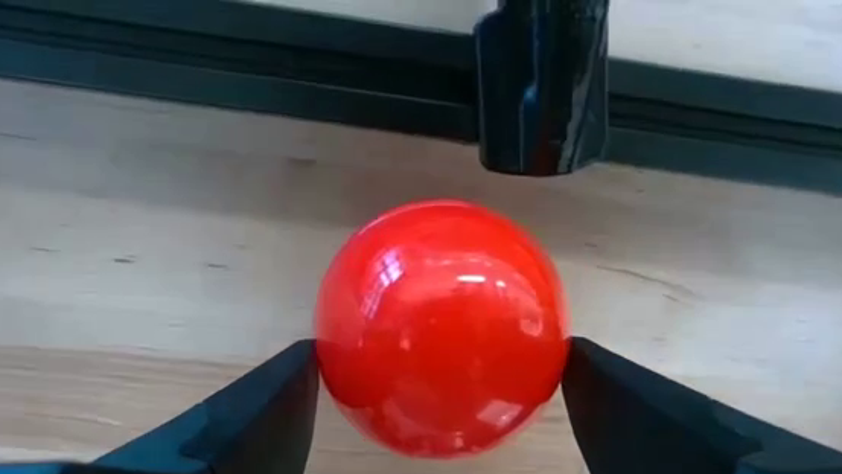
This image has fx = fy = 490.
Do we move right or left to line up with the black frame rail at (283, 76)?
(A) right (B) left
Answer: (B) left
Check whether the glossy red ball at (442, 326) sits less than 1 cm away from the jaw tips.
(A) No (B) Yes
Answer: (A) No
